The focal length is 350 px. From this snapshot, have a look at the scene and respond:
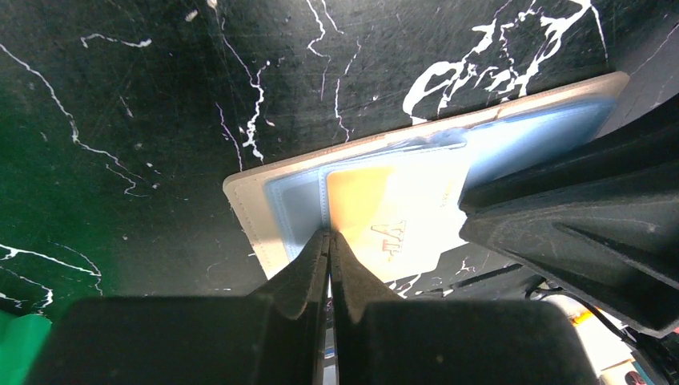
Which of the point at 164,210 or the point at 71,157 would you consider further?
the point at 164,210

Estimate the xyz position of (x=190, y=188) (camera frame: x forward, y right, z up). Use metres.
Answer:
(0.113, -0.046, 0.003)

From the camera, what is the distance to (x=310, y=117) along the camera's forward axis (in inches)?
4.16

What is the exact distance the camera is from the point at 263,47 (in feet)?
0.276

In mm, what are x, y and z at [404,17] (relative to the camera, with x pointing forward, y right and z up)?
(89, 19, 46)

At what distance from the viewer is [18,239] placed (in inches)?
4.22

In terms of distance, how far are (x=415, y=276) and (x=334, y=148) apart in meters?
0.160

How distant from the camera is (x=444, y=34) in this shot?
97 mm

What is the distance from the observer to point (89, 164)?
9.4cm

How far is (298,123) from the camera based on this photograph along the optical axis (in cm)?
10.6

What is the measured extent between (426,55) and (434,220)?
0.090 metres

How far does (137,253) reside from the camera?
13.1cm

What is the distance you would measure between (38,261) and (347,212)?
0.111m

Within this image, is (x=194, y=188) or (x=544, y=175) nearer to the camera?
(x=194, y=188)

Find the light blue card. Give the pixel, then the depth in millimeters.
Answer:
(528, 136), 139 millimeters

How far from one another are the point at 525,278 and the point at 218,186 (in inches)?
14.04

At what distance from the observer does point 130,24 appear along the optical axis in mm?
71

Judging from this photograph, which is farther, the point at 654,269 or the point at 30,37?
the point at 654,269

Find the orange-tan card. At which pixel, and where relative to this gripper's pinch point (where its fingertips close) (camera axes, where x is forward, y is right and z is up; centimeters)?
(392, 200), offset (-0.2, 2.8, 1.6)
